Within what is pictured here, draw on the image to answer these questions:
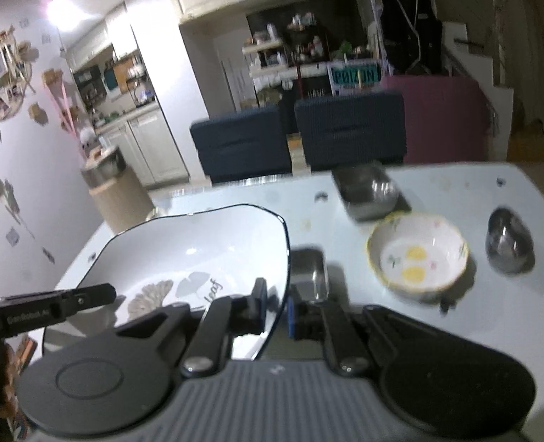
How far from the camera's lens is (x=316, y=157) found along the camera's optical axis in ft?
3.105

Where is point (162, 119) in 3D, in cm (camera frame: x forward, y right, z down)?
(217.1, -101.9, -94.1)

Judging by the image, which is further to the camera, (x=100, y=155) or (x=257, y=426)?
(x=100, y=155)

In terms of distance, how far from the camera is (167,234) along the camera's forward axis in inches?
8.43

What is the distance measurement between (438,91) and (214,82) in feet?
6.043

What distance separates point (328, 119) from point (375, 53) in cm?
126.5

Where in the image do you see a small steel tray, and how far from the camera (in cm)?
[310, 276], 38.3 cm

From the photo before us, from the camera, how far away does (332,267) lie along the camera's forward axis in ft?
1.288

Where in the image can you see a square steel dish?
(371,194)

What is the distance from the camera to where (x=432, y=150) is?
1596 millimetres

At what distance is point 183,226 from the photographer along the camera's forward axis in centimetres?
21.3

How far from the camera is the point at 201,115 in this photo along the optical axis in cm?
207.0

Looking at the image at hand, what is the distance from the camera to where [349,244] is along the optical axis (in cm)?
42.0

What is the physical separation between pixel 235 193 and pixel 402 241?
0.410m

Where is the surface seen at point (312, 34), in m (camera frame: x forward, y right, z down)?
(1.675, 0.311, -1.469)

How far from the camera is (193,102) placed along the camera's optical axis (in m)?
2.001

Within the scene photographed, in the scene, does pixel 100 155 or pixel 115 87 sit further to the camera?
pixel 115 87

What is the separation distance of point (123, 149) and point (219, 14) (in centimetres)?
168.6

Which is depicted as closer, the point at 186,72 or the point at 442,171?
the point at 442,171

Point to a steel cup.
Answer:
[509,244]
